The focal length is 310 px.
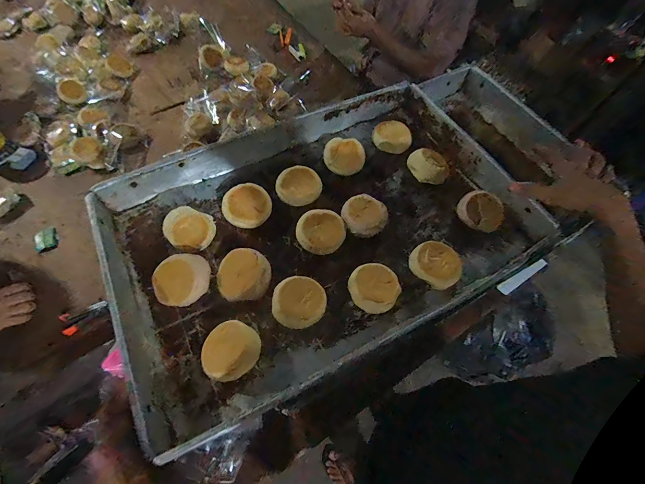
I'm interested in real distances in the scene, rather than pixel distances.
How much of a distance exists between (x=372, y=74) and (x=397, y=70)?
0.474 feet

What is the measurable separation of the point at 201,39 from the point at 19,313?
1029 mm

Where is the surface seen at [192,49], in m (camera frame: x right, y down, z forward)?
(-0.475, -0.700, 1.140)

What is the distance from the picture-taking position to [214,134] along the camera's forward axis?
95.4 cm

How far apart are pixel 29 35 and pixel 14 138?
0.555 meters

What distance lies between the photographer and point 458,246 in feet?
1.730

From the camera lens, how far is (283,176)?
548 mm

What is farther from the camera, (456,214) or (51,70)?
(51,70)

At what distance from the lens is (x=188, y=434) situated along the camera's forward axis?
0.366m

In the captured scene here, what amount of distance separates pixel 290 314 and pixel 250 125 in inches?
25.63

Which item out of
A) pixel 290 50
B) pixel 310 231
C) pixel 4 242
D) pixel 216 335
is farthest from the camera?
pixel 290 50

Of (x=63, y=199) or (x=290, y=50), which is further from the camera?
(x=290, y=50)

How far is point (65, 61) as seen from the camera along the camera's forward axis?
1037mm

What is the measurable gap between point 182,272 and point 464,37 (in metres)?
1.139

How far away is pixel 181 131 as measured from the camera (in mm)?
942

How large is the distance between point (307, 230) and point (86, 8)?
142.8cm

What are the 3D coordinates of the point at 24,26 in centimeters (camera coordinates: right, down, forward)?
(-112.4, -81.3, 118.1)

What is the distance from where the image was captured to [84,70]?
104.0 cm

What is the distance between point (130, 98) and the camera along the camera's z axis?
1.005 meters

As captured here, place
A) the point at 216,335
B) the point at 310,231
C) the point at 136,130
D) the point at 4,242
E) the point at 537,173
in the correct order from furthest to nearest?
the point at 136,130, the point at 4,242, the point at 537,173, the point at 310,231, the point at 216,335

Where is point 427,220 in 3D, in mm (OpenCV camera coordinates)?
(183, -37, 545)

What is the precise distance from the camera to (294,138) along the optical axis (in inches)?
23.05

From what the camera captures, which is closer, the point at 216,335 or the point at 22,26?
the point at 216,335
